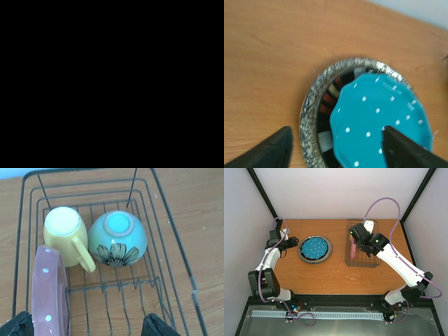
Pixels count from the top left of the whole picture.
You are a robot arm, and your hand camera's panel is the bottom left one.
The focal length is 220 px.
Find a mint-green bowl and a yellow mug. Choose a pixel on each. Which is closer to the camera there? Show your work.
Mint-green bowl: at (118, 238), depth ~ 38.8 cm
Yellow mug: at (63, 234), depth ~ 34.6 cm
Compare the depths: 34.6 < 38.8
Closer to the camera: yellow mug
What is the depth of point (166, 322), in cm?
38.6
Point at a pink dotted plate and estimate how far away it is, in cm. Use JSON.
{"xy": [50, 314], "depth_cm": 22.4}
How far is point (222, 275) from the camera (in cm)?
42.9
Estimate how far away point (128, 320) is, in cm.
39.5
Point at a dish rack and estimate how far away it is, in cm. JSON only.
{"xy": [85, 169], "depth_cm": 57.4}
